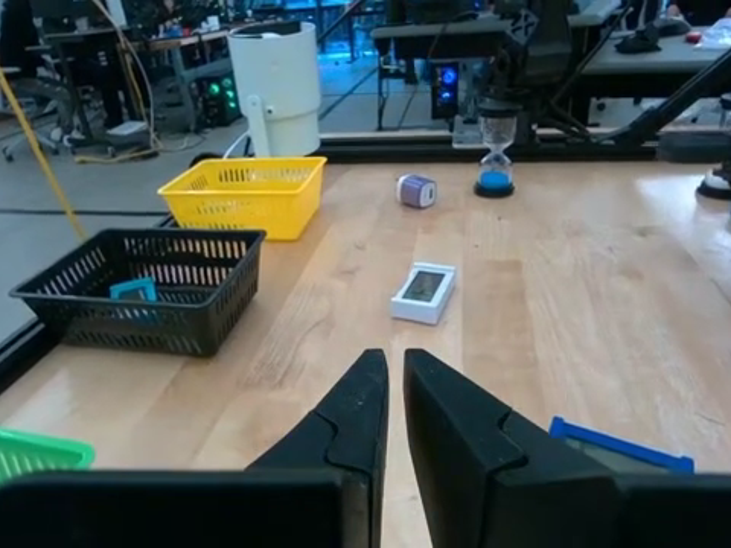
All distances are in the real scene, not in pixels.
How much distance lies between point (711, 35) and point (239, 218), point to point? Roughly is fine.
=> 1.03 m
How much distance lies between point (594, 41) and point (408, 195), point to point? Roughly is fine.
=> 0.62 m
How much distance lies between point (616, 152) and point (453, 152), point to point? Roughly is fine.
=> 0.21 m
Estimate the camera's range to point (285, 510). Roughly is fine.
=> 0.03 m
Distance from camera to point (711, 35): does it exceed 0.46 m? Reply YES or NO.
=> YES
Please tell me the depth of point (408, 195) as seen from the camera. Roughly is fine.
=> 0.55 m
